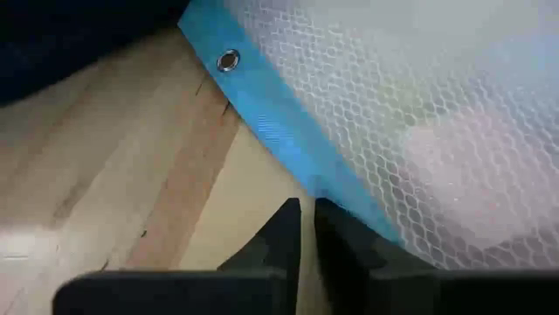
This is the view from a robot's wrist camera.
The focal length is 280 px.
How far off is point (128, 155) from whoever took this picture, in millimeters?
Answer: approximately 127 mm
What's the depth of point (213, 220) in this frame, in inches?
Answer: approximately 4.4 in
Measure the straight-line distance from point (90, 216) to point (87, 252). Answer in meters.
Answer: approximately 0.015 m
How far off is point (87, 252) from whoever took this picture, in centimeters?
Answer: approximately 10.6 cm
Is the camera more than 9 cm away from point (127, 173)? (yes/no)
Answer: yes
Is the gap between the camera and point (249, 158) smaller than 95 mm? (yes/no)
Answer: no
